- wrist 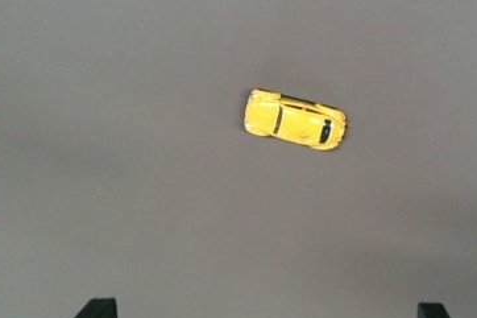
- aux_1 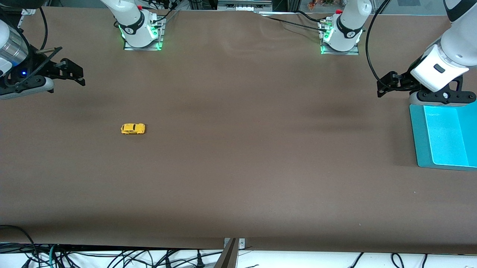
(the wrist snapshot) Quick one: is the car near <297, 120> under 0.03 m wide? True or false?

false

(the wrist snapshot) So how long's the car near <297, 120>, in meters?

0.108

